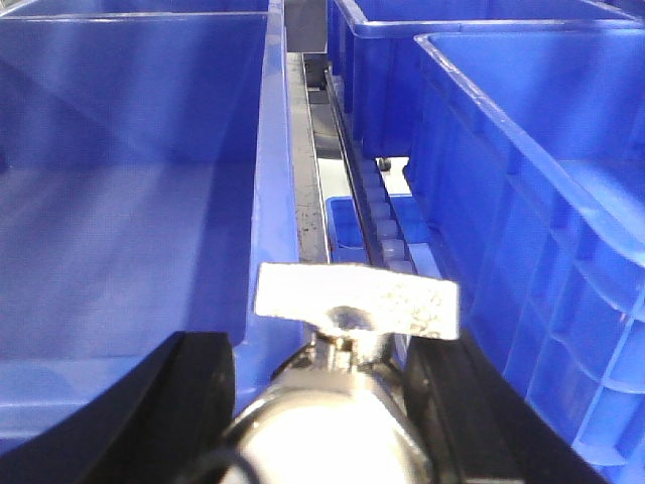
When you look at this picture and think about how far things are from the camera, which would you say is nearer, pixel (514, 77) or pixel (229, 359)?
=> pixel (229, 359)
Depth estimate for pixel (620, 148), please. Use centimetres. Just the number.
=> 61.4
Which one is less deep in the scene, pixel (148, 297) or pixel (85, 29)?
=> pixel (148, 297)
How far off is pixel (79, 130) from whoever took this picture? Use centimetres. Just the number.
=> 56.7
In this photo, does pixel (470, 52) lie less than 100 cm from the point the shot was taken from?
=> yes
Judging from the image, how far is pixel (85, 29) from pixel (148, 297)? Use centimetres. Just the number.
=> 29.3
